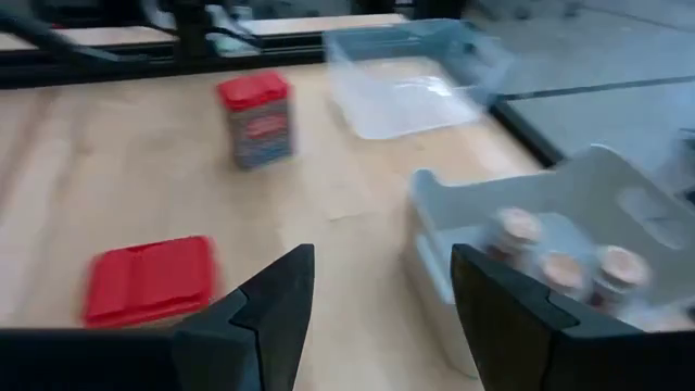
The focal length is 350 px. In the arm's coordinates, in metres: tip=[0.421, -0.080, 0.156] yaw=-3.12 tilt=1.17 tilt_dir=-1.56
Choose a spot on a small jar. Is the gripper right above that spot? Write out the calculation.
Small jar: pixel (621, 277)
Where the gripper would land: below the image
Offset right in the image ~ 0.168 m
Offset up in the image ~ 0.061 m
Image right, in the arm's axes = (cos(yaw), sin(yaw)) = (cos(-3.12), sin(-3.12)) = (-1.000, -0.022)
Image up, in the arm's axes = (-sin(yaw), cos(yaw)) = (0.022, -1.000)
Move = offset right * image right + offset up * image up = 0.168 * (-1.000, -0.022) + 0.061 * (0.022, -1.000) = (-0.167, -0.065) m
Goal = tip + move = (0.421, -0.080) + (-0.167, -0.065) = (0.254, -0.145) m
Distance to move = sqrt((-0.167)**2 + (-0.065)**2) = 0.179 m
Lined up (within 0.02 m)? 0.179 >= 0.02, so no
